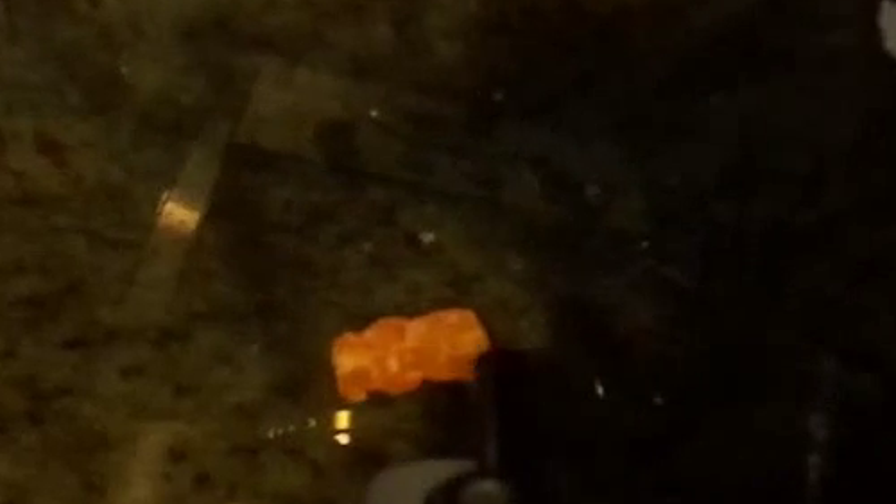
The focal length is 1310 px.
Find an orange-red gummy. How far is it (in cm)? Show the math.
Pixel: (402, 352)
Endpoints: (333, 366), (489, 340)
Apparent size = sqrt((489 - 333)**2 + (366 - 340)**2) = 158 px
Actual size ~ 2.8 cm
Distance from the camera = focal length * actual size / apparent size = 1310 * 2.8 / 158 = 23.2 cm
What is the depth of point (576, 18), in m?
0.206
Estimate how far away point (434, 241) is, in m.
0.227
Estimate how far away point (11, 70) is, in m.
0.214
